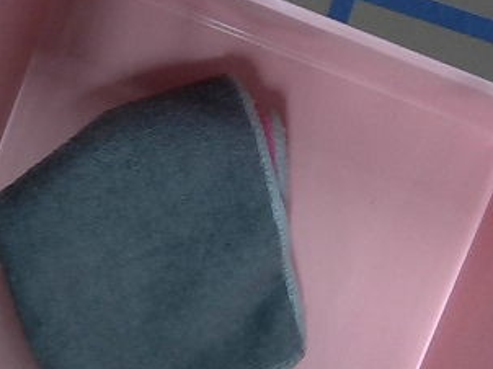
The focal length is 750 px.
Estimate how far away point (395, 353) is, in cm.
36.7
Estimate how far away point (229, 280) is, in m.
0.337
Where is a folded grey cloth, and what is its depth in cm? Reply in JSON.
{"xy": [149, 262], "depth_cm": 33.0}
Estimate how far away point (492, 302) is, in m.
0.331
